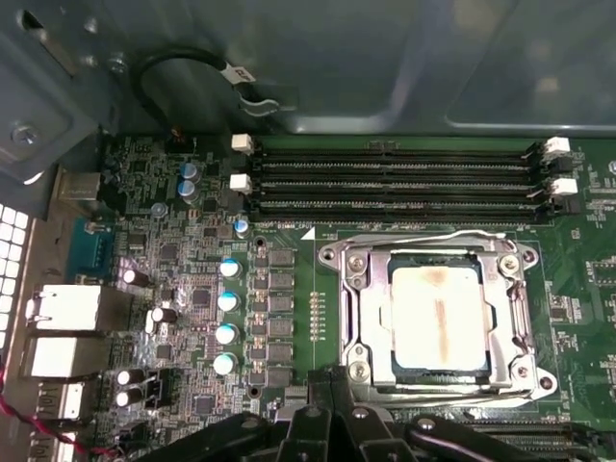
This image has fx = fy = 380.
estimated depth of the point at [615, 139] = 19.5 cm
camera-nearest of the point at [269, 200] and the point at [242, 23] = The point at [242, 23]
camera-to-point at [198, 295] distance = 17.3 cm
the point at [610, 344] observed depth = 16.9 cm
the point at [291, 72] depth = 15.5 cm
